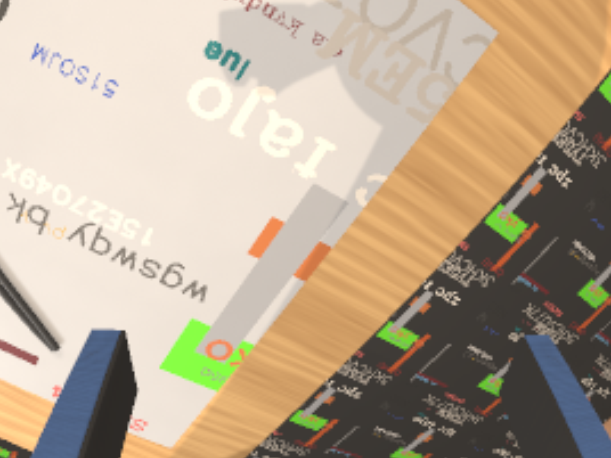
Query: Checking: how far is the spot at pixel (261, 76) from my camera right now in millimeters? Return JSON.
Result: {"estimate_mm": 200}
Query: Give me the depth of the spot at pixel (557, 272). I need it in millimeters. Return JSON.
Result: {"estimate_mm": 1150}
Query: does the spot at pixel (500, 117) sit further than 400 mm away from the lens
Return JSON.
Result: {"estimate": false}
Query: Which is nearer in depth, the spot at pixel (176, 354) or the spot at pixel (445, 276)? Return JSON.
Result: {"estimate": "spot at pixel (176, 354)"}
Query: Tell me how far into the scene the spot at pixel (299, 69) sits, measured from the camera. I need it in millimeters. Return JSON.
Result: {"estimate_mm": 200}
